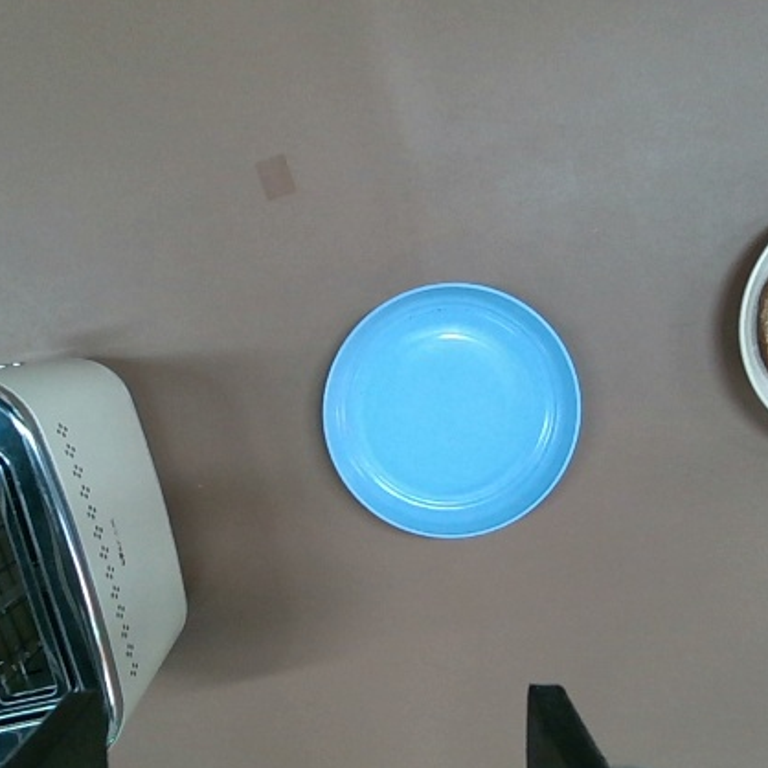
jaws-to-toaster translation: 0.184m to the left, then 0.021m up, then 0.235m forward
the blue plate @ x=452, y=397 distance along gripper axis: 0.405m
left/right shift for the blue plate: 0.078m to the right
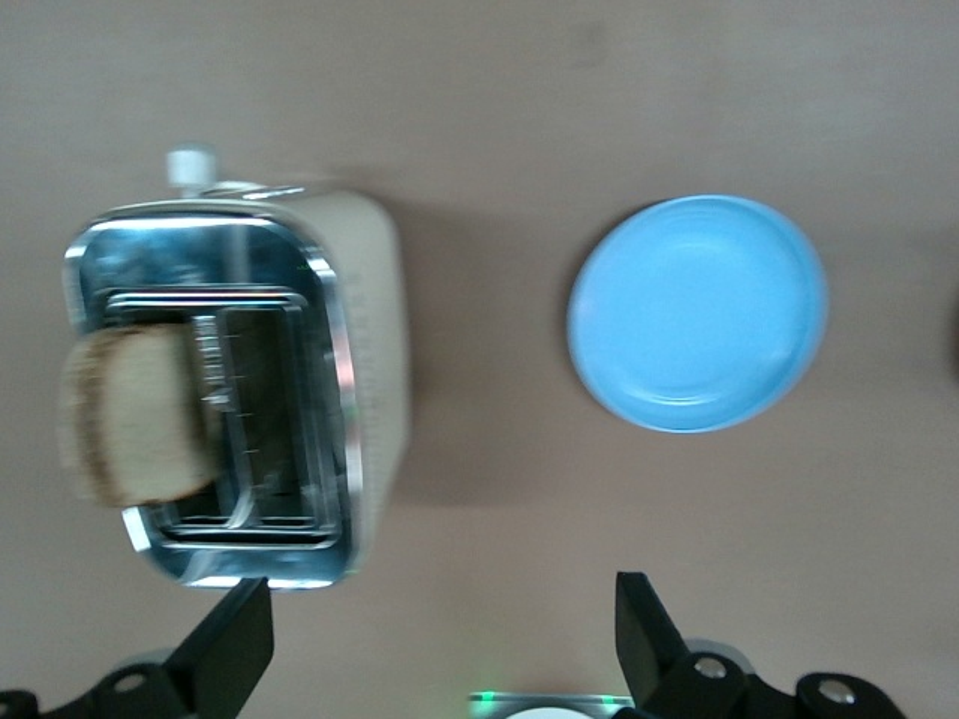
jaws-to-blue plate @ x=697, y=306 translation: 0.186m to the right, then 0.083m up, then 0.324m forward
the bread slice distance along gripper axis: 0.144m
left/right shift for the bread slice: 0.174m to the left
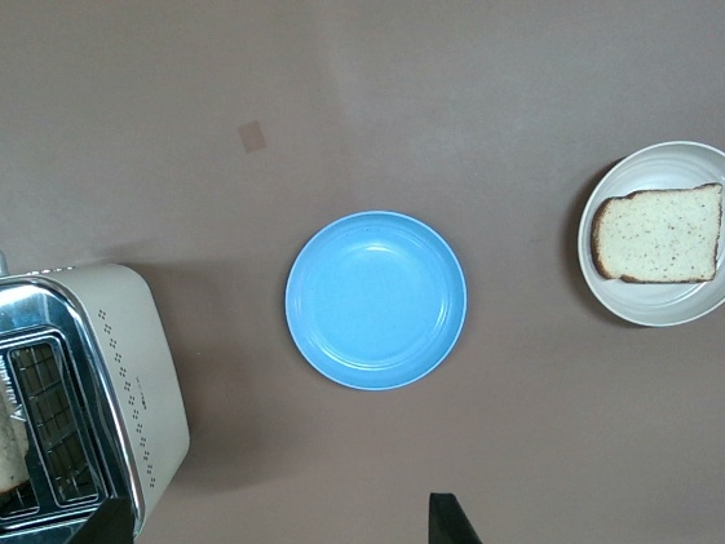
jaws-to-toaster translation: 0.184m to the left, then 0.021m up, then 0.236m forward
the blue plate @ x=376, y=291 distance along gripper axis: 0.406m
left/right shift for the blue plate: 0.078m to the right
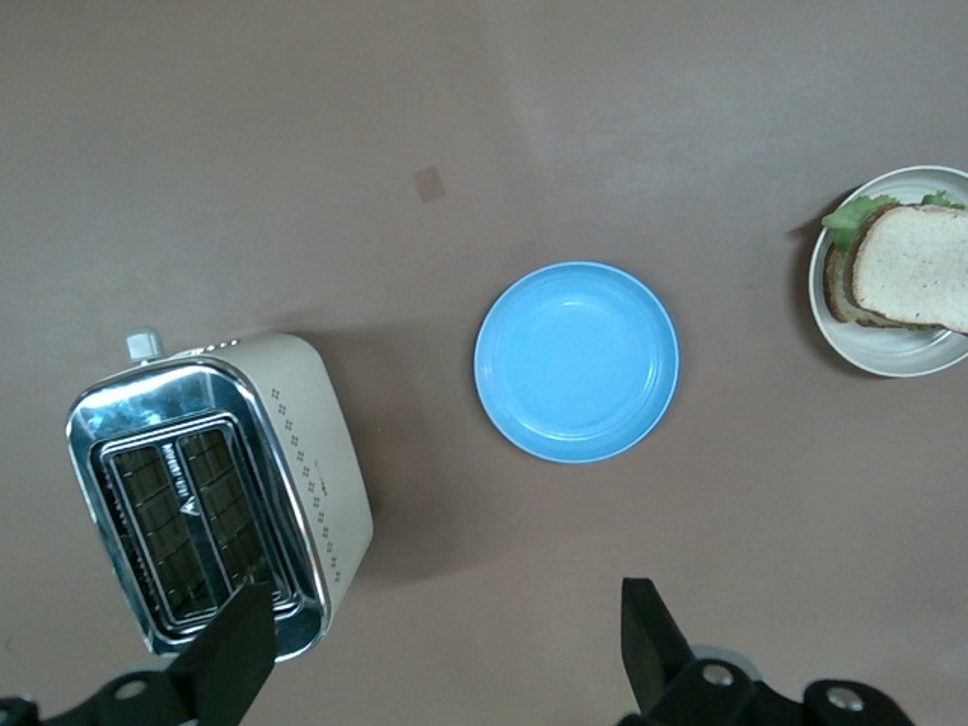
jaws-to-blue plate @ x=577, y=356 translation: 0.098m to the right, then 0.038m up, then 0.426m forward
